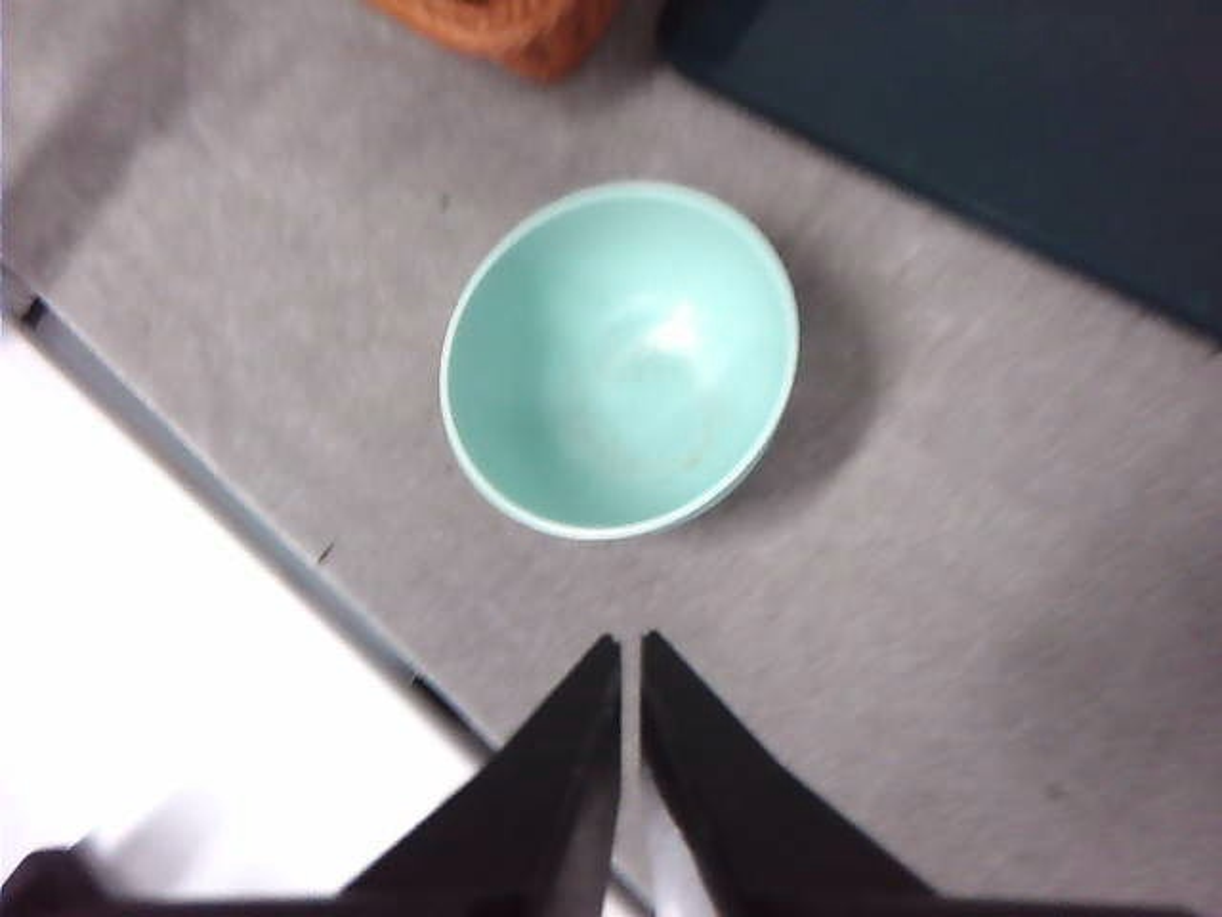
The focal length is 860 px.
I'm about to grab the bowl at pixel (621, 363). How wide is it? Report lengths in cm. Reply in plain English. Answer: Width-wise, the bowl at pixel (621, 363) comes in at 11.8 centimeters.
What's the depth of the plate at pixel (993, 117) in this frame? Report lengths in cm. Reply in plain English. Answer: From the viewpoint of this photo, the plate at pixel (993, 117) is 31.9 centimeters away.
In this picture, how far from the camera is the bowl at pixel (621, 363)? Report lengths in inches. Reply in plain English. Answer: From the viewpoint of this photo, the bowl at pixel (621, 363) is 13.1 inches away.
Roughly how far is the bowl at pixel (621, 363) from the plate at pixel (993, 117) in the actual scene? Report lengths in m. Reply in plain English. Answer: The real-world distance between the bowl at pixel (621, 363) and the plate at pixel (993, 117) is approximately 0.164 meters.
